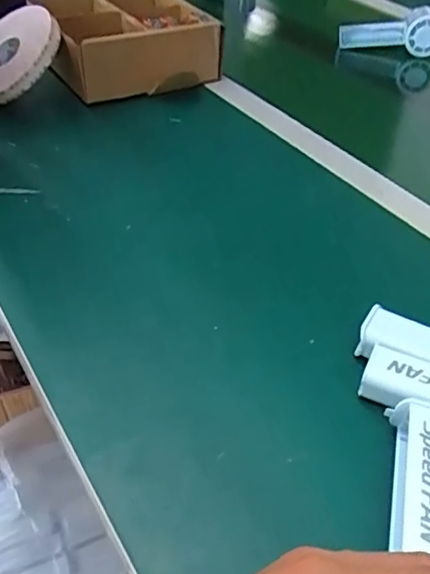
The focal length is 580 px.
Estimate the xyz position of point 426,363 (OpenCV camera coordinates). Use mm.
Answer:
(138, 50, 371)

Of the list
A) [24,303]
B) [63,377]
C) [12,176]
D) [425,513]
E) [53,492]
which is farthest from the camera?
[63,377]

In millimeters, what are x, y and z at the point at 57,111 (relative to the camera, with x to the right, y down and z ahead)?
(-185, -207, 687)

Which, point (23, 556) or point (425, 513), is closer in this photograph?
point (425, 513)

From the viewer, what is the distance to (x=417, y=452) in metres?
0.317

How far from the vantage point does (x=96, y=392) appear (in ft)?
3.368

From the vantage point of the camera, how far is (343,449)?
90.8cm

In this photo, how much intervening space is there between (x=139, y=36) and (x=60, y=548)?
625mm

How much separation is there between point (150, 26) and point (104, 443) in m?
0.717

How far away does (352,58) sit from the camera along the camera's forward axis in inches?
35.61

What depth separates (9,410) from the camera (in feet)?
2.563

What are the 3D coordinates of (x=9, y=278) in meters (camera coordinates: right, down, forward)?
(-0.293, -0.012, 0.836)

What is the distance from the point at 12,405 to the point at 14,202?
270mm

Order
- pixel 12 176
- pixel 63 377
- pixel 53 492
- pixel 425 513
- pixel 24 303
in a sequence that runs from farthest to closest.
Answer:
1. pixel 63 377
2. pixel 24 303
3. pixel 53 492
4. pixel 12 176
5. pixel 425 513

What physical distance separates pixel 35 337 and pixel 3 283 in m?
0.126

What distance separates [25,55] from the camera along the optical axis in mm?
682

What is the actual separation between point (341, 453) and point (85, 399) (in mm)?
453

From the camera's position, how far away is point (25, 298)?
876 millimetres

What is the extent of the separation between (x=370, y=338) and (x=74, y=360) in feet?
2.244

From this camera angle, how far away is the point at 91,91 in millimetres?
794

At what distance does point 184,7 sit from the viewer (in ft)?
2.481

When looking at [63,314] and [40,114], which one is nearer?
[40,114]

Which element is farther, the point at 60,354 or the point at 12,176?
the point at 60,354
